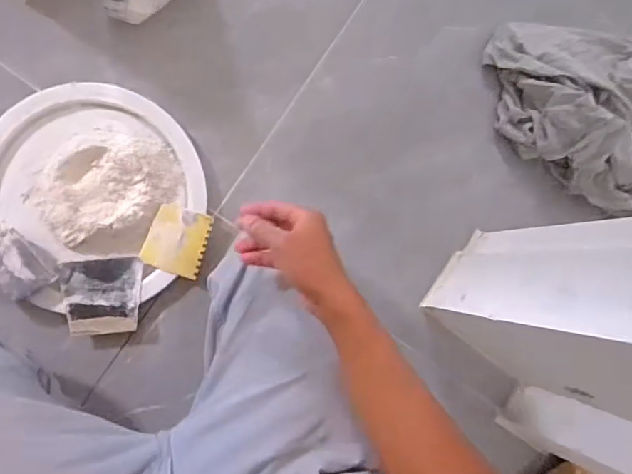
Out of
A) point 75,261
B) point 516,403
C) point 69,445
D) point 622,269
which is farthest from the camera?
point 516,403

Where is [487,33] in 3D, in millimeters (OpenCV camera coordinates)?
(252, -306, 846)

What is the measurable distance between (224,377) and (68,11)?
54.6cm

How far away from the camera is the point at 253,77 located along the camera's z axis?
796 millimetres

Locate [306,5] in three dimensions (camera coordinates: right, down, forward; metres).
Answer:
(-0.019, -0.346, 0.810)

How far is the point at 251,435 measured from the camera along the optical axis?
1.612 feet

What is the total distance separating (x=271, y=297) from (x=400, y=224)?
33.2cm

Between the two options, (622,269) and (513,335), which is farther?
(513,335)

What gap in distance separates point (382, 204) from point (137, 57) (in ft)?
1.406

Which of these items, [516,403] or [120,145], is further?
[516,403]

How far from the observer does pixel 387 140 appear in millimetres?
853

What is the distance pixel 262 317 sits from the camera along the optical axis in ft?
1.902

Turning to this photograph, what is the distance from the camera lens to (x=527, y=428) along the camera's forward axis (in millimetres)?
803

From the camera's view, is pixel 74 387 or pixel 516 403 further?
pixel 516 403

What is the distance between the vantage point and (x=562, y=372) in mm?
671

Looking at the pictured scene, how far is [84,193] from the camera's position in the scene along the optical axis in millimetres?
681

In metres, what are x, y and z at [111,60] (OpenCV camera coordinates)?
(-0.294, -0.252, 0.739)

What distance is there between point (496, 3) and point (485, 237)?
13.99 inches

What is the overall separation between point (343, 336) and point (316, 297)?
0.136 ft

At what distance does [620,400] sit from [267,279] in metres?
0.386

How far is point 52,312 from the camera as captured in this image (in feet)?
2.181

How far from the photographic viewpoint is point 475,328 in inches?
31.20

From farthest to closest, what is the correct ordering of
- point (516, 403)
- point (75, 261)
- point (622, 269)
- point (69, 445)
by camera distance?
1. point (516, 403)
2. point (75, 261)
3. point (622, 269)
4. point (69, 445)
